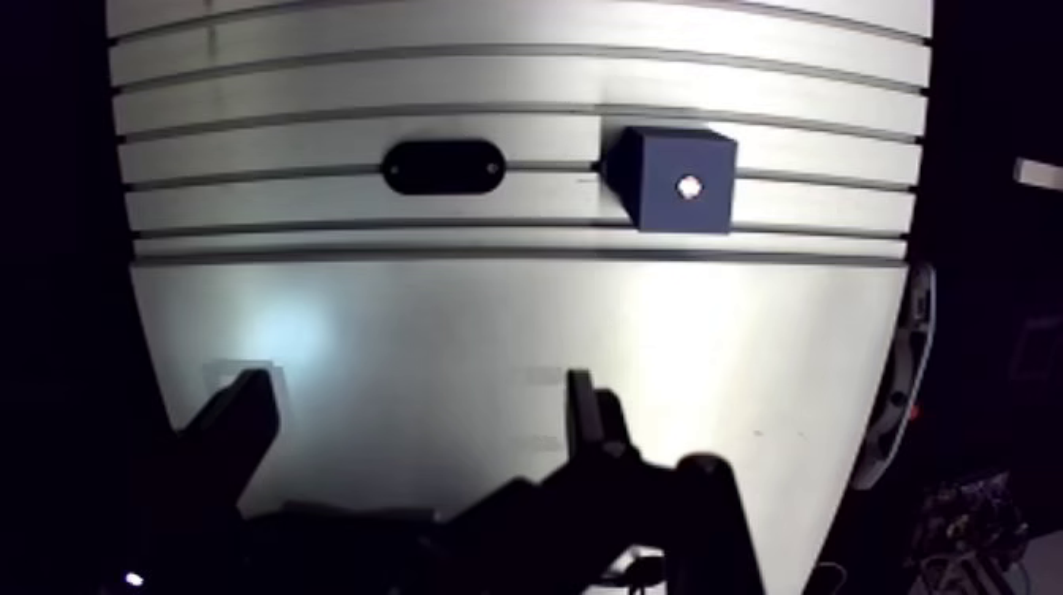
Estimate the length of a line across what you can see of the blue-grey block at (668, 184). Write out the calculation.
True span ≈ 7.9 cm
Edge pixels: (667, 232), (670, 129)
Span in the image = √((670 - 667)² + (232 - 129)²) = 103 px
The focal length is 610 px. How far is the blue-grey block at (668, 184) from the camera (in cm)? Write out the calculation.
Distance = focal length × true span / span in the image = 610 × 7.9 / 103 = 46.8 cm
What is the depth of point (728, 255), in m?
0.535
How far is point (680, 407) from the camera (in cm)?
59.0
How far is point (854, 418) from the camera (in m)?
0.599
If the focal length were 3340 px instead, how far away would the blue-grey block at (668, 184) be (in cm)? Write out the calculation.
Distance = focal length × true span / span in the image = 3340 × 7.9 / 103 = 256.2 cm
